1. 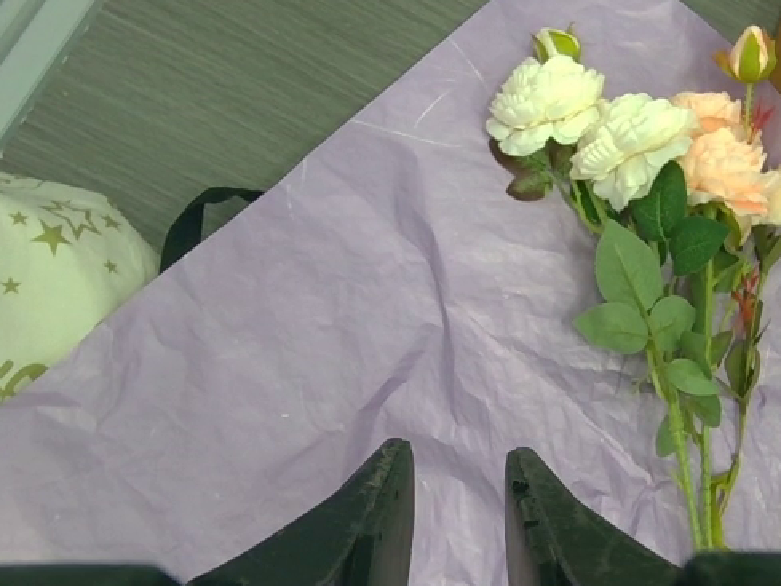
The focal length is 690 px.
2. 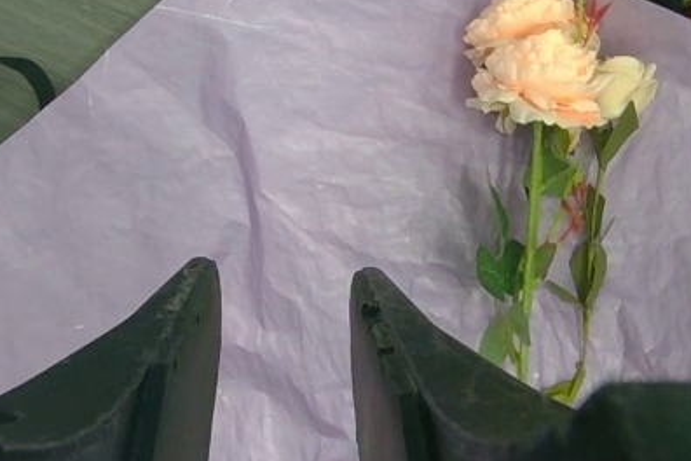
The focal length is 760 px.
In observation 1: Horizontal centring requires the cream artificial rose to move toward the left.
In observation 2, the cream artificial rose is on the right.
